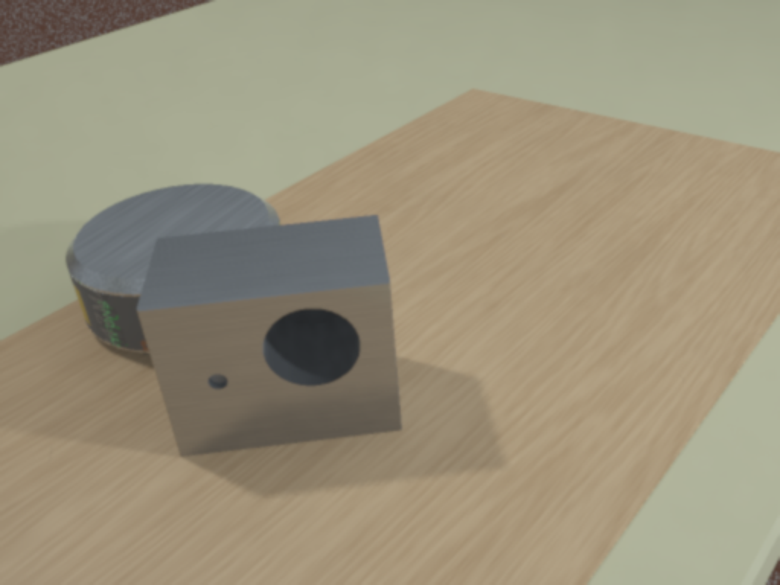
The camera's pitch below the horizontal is 34°.
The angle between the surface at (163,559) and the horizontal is 0°.
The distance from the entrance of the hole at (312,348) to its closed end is 3.3 cm.
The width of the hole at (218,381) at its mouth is 0.6 cm.
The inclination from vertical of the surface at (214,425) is 0°.
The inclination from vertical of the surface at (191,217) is 90°.
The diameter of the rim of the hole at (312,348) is 3.0 cm.
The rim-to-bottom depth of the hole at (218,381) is 0.3 cm.
